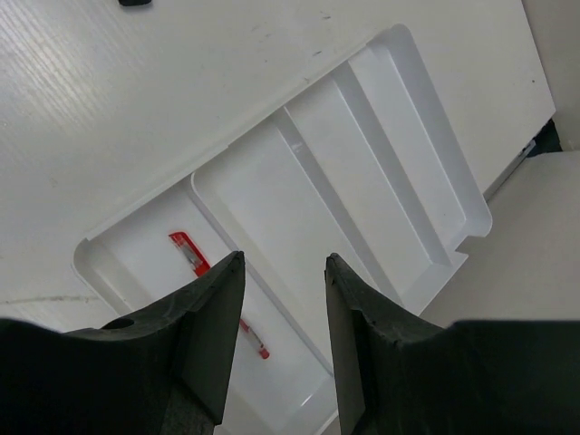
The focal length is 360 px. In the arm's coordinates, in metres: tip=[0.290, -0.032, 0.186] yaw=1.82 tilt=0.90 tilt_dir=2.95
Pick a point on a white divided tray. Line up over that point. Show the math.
White divided tray: pixel (399, 163)
Where the gripper would land: (195, 222)
Gap right in the picture ≈ 0.200 m
Gap up in the picture ≈ 0.054 m
Picture right, in the arm's axes = (cos(yaw), sin(yaw)) = (cos(1.82), sin(1.82)) = (-0.247, 0.969)
Picture up, in the arm's axes = (-sin(yaw), cos(yaw)) = (-0.969, -0.247)
Move = gap right × picture right + gap up × picture up = 0.200 × (-0.247, 0.969) + 0.054 × (-0.969, -0.247) = (-0.102, 0.180) m
Target = tip + move = (0.290, -0.032) + (-0.102, 0.180) = (0.188, 0.148) m
Length of the move = √((-0.102)² + 0.180²) = 0.207 m
Lined up before moving (within 0.02 m)? 0.207 ≥ 0.02, so no
